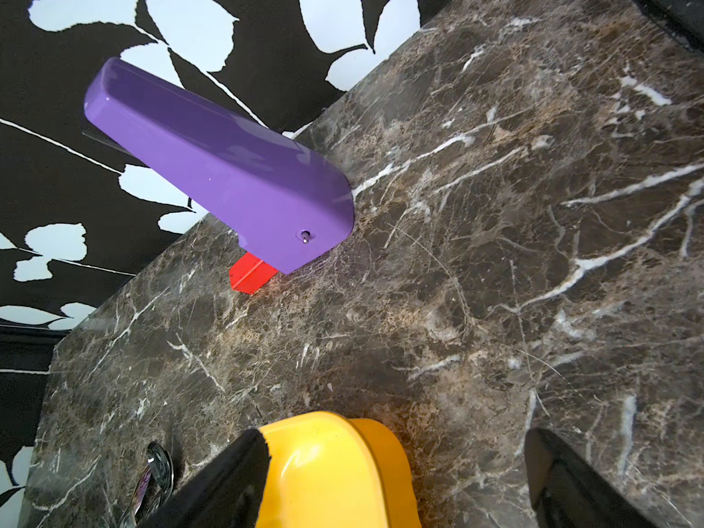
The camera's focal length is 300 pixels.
the small red block distance from fingertips (millimeters): 304
remaining TCP advance to the purple wedge stand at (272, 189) (millimeters): 192
the purple wedge stand lateral offset from the fingertips (millimeters; count left as positive): 105
